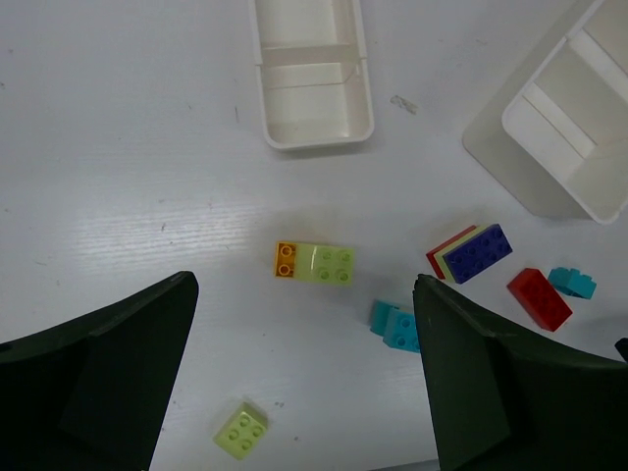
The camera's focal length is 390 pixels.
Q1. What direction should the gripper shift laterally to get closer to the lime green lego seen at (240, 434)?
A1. Left.

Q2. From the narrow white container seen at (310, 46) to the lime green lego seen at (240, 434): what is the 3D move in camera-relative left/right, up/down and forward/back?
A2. Left: 0.067 meters, down: 0.368 meters and forward: 0.010 meters.

